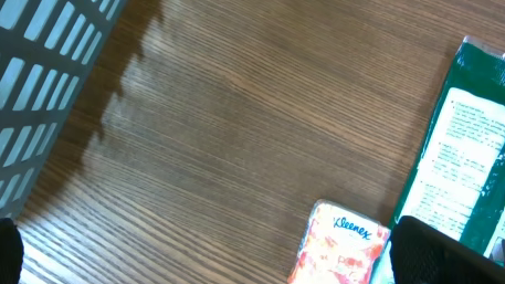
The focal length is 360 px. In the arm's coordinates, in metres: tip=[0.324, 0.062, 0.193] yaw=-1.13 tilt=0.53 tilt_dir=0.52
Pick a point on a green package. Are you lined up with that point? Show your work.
Green package: pixel (488, 158)
Where the gripper would land: (219, 170)
Error right in the picture: about 0.211 m
Error up in the picture: about 0.013 m
Picture right, in the arm's axes = (cos(yaw), sin(yaw)) = (cos(-1.13), sin(-1.13)) = (0.427, -0.904)
Picture up, in the arm's axes = (-sin(yaw), cos(yaw)) = (0.904, 0.427)
Move = error right * picture right + error up * picture up = 0.211 * (0.427, -0.904) + 0.013 * (0.904, 0.427) = (0.102, -0.185) m
Goal = tip + move = (0.324, 0.062) + (0.102, -0.185) = (0.426, -0.123) m
Length of the move = sqrt(0.102^2 + (-0.185)^2) = 0.211 m
Lined up (within 0.02 m)? 0.211 >= 0.02, so no
